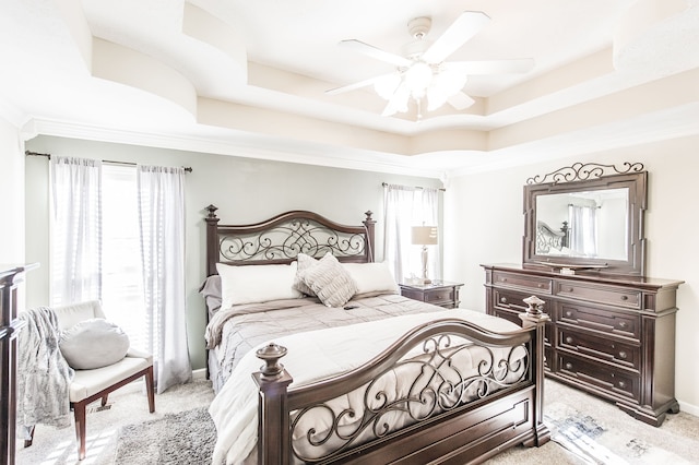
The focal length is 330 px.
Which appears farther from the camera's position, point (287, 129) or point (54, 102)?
point (287, 129)

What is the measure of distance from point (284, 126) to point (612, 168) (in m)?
3.21

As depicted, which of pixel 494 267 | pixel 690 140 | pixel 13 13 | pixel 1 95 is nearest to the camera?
pixel 13 13

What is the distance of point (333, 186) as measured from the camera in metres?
4.13

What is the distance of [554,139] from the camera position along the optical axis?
3.27 m

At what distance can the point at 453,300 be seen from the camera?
166 inches

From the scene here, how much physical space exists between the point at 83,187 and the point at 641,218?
4908 mm

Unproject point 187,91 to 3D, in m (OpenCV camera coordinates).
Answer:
(-1.22, -1.06, 2.51)

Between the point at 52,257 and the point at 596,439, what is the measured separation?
4.46 m

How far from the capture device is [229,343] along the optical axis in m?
2.30

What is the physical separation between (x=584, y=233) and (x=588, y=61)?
5.62 ft

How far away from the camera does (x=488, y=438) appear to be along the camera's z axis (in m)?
2.04

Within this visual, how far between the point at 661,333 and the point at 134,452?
159 inches

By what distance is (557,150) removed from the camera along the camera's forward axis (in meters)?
3.61

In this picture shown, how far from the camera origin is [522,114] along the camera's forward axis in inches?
128

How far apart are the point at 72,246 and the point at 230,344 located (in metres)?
1.73

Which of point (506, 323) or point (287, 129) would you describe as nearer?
point (506, 323)

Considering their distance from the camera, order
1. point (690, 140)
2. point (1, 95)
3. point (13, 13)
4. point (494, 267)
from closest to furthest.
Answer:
point (13, 13) → point (1, 95) → point (690, 140) → point (494, 267)

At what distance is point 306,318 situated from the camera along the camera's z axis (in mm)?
2623

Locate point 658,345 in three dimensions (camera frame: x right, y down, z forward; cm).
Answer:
(248, 91, 268)

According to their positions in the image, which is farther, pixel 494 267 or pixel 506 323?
pixel 494 267

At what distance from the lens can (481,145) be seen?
3.78 meters

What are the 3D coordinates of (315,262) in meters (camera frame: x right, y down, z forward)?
(-0.36, 0.31, 3.48)
